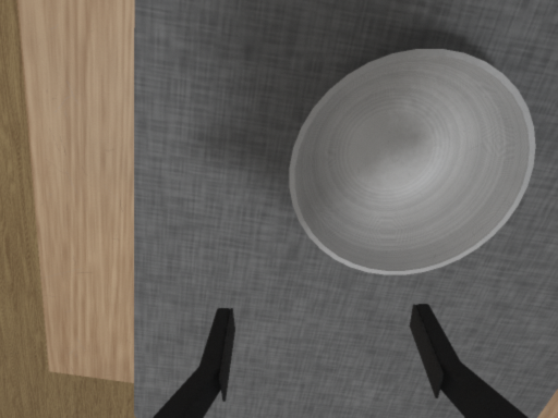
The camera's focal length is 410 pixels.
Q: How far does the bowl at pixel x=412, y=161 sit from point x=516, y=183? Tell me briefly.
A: Just about 6.0 centimetres.
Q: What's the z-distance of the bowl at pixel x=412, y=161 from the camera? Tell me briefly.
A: That's 26.0 centimetres.
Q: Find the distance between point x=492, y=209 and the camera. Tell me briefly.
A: Its depth is about 24.0 centimetres.
